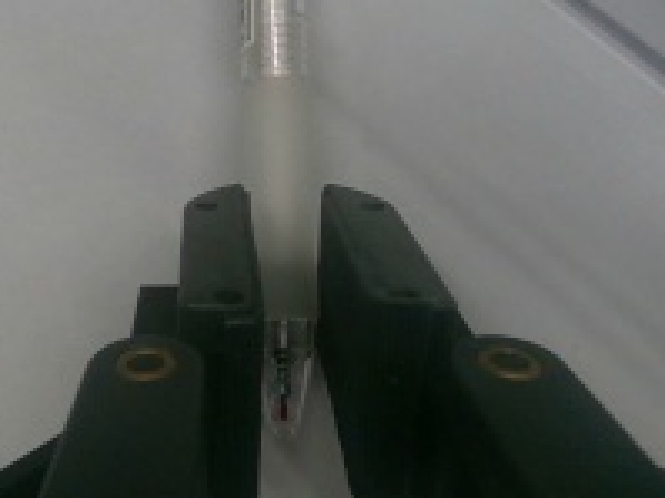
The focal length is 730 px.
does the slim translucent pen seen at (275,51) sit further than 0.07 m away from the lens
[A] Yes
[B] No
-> [A] Yes
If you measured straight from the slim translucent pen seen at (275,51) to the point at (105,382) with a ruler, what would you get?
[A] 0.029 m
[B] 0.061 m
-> [B] 0.061 m
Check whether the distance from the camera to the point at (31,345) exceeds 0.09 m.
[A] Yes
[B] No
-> [A] Yes
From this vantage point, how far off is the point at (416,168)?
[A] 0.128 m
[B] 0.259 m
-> [A] 0.128 m
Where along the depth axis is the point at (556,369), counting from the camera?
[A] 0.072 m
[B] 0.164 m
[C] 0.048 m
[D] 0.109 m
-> [A] 0.072 m
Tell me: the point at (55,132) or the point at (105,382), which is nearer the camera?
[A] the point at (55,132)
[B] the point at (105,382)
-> [B] the point at (105,382)
